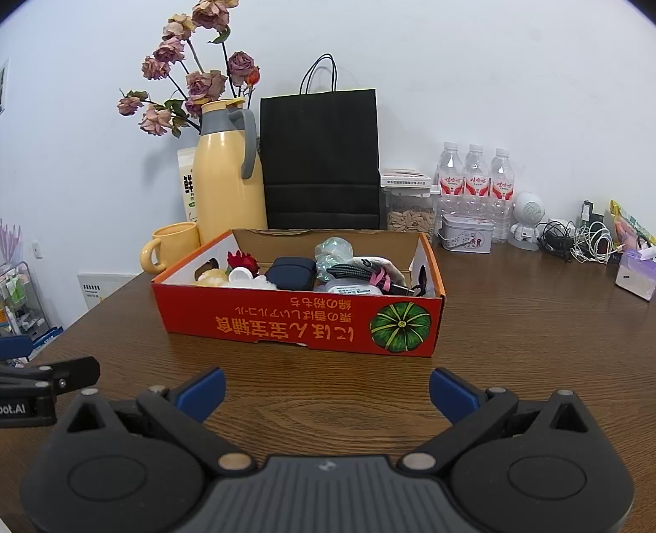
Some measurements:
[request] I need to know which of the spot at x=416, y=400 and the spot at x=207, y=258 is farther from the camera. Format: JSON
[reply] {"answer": "spot at x=207, y=258"}
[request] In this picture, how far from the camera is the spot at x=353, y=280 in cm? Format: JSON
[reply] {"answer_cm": 37.2}
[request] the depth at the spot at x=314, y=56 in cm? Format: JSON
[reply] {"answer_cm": 63.5}
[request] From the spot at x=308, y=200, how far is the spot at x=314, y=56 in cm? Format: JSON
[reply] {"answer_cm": 37.1}
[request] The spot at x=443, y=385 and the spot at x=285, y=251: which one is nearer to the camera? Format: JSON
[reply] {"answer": "spot at x=443, y=385"}
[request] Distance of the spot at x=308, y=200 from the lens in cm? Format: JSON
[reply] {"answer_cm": 65.9}
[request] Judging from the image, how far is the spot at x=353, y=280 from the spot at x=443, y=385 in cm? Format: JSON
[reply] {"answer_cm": 26.0}
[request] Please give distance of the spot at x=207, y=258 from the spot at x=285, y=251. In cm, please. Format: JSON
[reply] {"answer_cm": 13.8}
